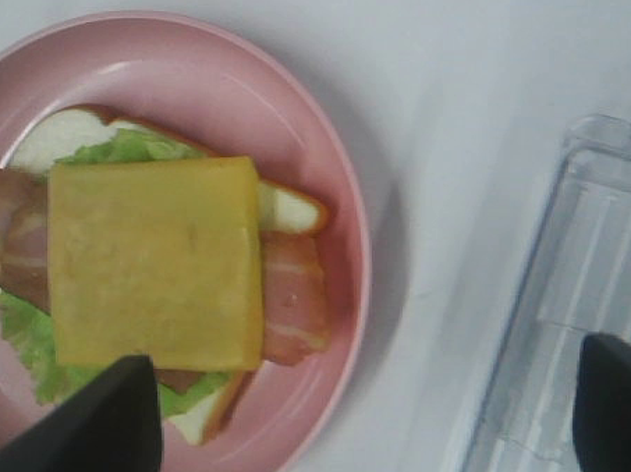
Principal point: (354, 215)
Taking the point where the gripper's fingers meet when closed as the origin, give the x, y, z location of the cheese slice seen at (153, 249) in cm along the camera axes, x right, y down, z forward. (-7.6, -1.7, 14.4)
